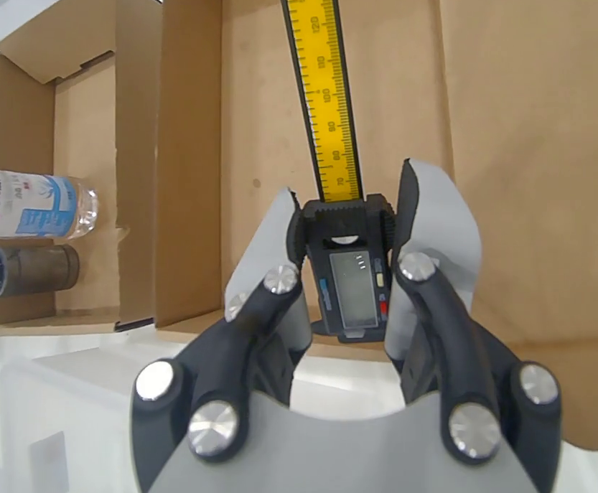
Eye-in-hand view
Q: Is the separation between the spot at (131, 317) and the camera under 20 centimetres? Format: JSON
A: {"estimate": false}
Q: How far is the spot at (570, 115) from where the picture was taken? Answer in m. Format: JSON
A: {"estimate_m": 0.144}
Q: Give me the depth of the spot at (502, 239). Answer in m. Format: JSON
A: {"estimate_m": 0.156}
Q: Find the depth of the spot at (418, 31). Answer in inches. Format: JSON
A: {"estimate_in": 8.9}
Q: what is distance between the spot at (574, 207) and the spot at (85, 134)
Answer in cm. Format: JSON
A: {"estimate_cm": 48.0}
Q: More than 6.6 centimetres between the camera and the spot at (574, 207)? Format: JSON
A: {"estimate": true}
